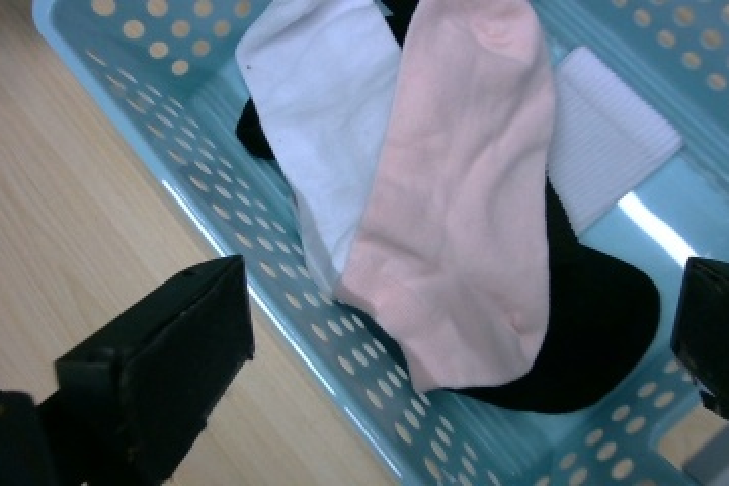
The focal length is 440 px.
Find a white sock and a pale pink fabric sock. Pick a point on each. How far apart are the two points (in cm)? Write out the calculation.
White sock: at (316, 53), depth ≈ 23.5 cm
Pale pink fabric sock: at (446, 276), depth ≈ 18.2 cm
Difference in the image plane ≈ 13.3 cm
Depth difference = 23.5 - 18.2 = 5.3 cm
Straight-line distance = √(difference in the image plane² + depth difference²) = √(13.3² + 5.3²) = 14.3 cm
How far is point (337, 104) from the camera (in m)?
0.218
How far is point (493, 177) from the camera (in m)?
0.191
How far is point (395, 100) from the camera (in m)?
0.182
